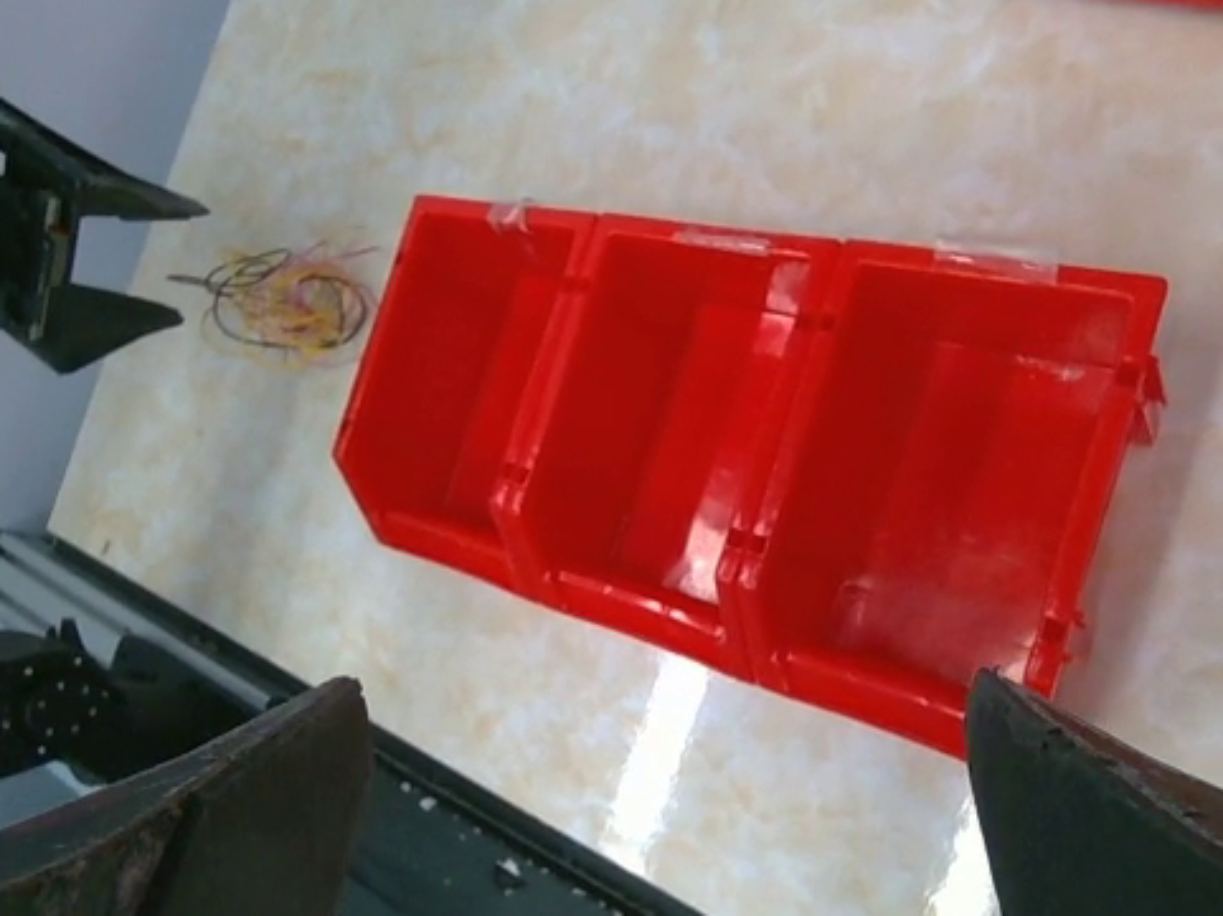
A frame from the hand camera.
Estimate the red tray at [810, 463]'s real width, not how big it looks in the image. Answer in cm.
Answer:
17.9 cm
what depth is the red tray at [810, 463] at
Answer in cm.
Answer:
38.1 cm
